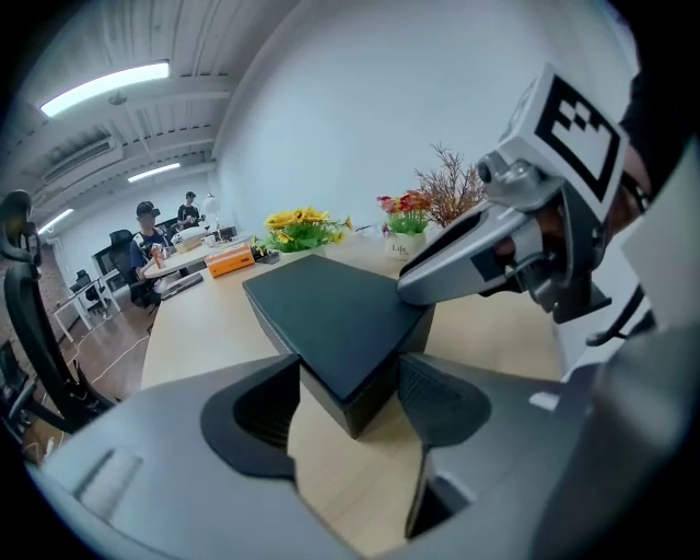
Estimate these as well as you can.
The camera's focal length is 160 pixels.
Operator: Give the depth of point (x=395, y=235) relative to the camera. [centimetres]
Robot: 43.4cm
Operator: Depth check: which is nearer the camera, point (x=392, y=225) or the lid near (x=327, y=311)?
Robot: The lid near (x=327, y=311)
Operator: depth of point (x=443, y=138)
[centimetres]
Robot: 49.6cm
